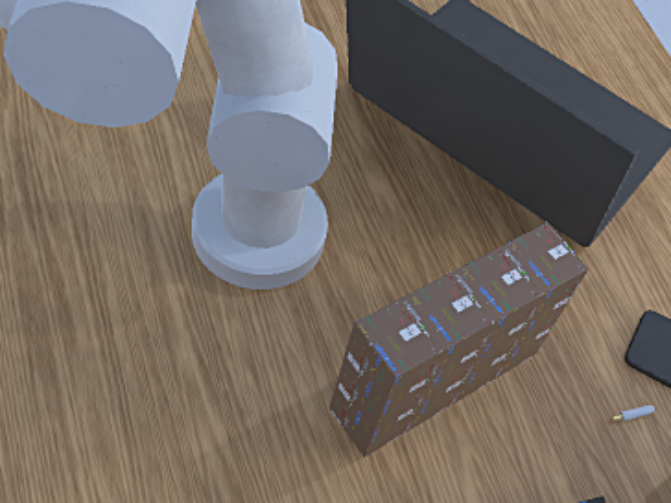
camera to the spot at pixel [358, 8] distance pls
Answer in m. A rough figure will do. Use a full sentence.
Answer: The camera sees the spot at pixel [358, 8] at a depth of 1.02 meters.
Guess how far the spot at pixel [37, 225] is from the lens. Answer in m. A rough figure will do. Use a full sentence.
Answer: The camera sees the spot at pixel [37, 225] at a depth of 1.01 meters.
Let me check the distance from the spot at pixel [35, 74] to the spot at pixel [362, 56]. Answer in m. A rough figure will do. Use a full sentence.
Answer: The segment joining the spot at pixel [35, 74] and the spot at pixel [362, 56] has a length of 0.53 meters.
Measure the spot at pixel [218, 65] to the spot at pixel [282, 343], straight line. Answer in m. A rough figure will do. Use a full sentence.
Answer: Taking depth into account, the spot at pixel [218, 65] and the spot at pixel [282, 343] are 0.29 meters apart.
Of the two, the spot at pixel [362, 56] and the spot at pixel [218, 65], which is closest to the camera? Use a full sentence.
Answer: Of the spot at pixel [362, 56] and the spot at pixel [218, 65], the shallower in depth is the spot at pixel [218, 65].
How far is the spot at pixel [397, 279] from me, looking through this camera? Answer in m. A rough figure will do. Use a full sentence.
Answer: From the lens, the spot at pixel [397, 279] is about 1.03 meters away.
